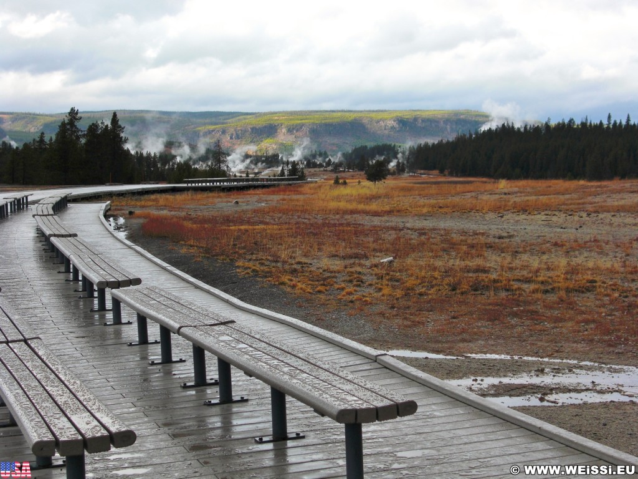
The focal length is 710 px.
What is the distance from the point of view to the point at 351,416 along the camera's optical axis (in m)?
3.36

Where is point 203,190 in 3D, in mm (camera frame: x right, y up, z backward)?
(-7868, 3330, -48344)

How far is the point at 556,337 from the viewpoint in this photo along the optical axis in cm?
920

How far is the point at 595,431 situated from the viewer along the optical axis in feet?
18.9

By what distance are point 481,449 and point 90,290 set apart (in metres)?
6.34

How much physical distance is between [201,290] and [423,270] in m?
6.04

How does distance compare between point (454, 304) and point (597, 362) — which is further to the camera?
point (454, 304)

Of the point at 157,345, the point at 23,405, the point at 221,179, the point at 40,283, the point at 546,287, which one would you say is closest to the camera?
the point at 23,405

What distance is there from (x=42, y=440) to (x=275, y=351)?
1784mm

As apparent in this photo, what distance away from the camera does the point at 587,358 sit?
323 inches

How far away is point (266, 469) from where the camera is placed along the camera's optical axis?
3.94 metres

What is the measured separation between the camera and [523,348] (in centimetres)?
866

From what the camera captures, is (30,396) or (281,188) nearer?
(30,396)

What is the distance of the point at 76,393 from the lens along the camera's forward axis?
3727 mm

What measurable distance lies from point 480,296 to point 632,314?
2.38m

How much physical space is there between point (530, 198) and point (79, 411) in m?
37.9

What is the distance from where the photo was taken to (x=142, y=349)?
6656 mm

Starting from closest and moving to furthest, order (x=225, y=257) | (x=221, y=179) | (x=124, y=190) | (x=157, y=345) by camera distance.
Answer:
(x=157, y=345), (x=225, y=257), (x=124, y=190), (x=221, y=179)

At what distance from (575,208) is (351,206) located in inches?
414

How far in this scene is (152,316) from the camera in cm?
587

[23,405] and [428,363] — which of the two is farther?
[428,363]

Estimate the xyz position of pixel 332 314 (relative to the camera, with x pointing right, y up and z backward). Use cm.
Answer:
(20, -112, -1064)

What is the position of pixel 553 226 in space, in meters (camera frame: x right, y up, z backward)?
(8.00, 0.44, -24.22)
